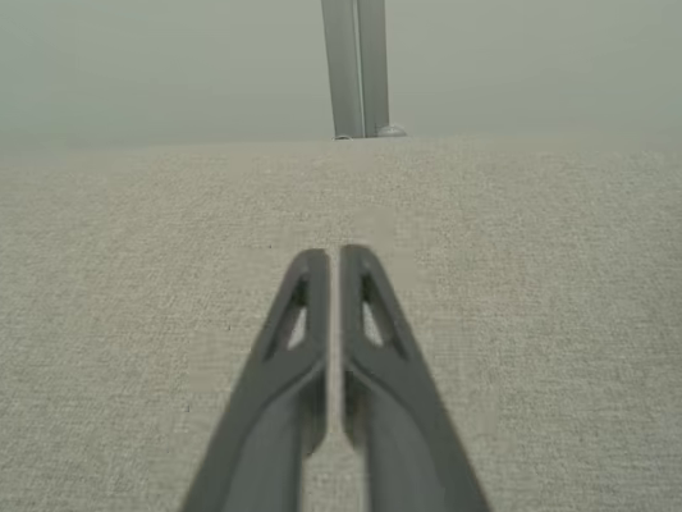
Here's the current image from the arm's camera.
Prompt: I'm wondering how far the point at (63, 443) is from the point at (37, 440). (Unit: millimetres) No need to be exact. Digits only.
Response: 12

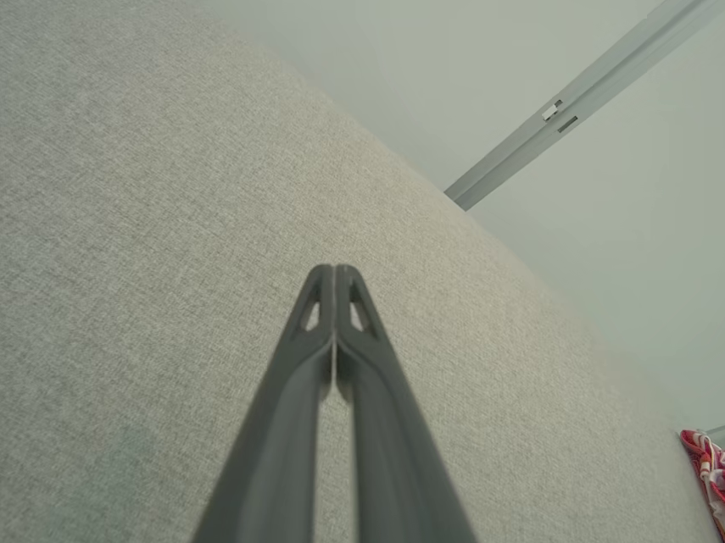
Prompt: I'm wondering how far the point at (145, 390) is from the point at (250, 276). (Unit: millimetres) No need to be exact. Digits only.
Response: 77

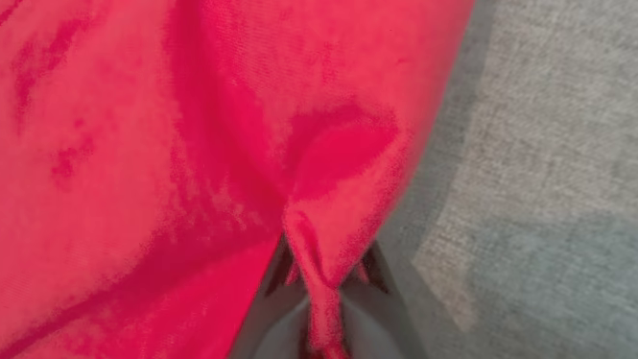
Prompt: I'm wondering how far the point at (122, 334) is from the point at (425, 216). (Unit: millimetres) No need to be exact. Digits only.
Response: 86

